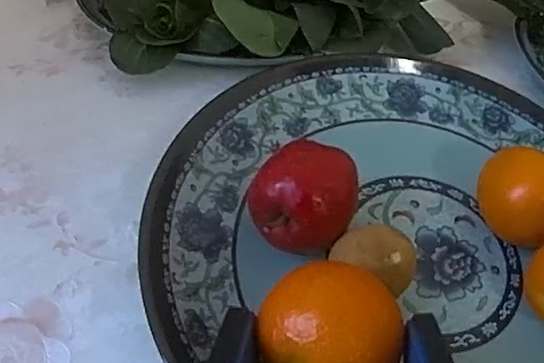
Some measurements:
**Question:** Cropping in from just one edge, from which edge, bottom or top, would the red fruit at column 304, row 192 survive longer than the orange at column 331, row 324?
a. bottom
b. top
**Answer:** a. bottom

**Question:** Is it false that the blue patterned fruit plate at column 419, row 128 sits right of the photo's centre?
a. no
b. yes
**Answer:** a. no

